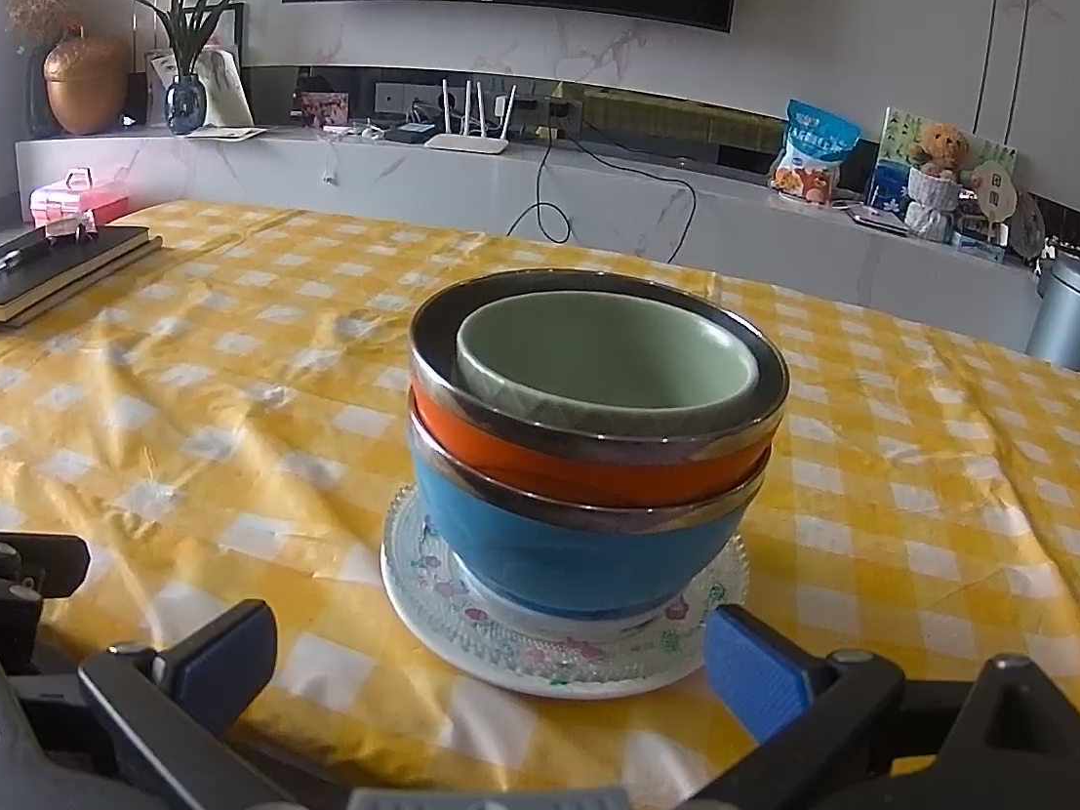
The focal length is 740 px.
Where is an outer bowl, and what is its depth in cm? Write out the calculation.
Position in the image: (431, 341)
Edges: (408, 355), (788, 380)
Size in pixels = √((788 - 408)² + (380 - 355)²) = 381 px
Physical size ≈ 12.0 cm
Depth = focal length × physical size / size in pixels = 740 × 12.0 / 381 = 23.3 cm
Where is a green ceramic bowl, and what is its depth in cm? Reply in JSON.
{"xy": [555, 358], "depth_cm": 26.6}
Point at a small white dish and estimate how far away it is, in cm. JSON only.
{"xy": [431, 591], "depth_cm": 27.1}
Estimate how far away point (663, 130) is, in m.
1.780
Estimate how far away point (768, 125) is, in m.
1.691
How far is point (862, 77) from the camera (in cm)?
151.6
